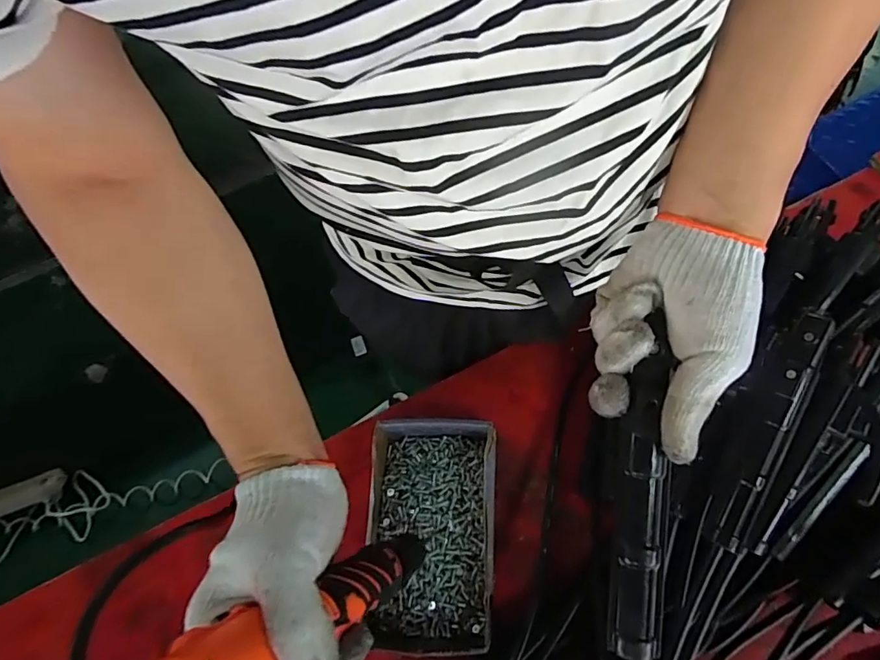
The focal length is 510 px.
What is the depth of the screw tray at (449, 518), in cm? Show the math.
Edge pixels: (432, 419), (428, 656)
Physical span: about 23.4 cm
Span in pixels = sqrt((432 - 428)^2 + (656 - 419)^2) = 237 px
Distance from the camera = focal length * physical span / span in pixels = 510 * 23.4 / 237 = 50.4 cm
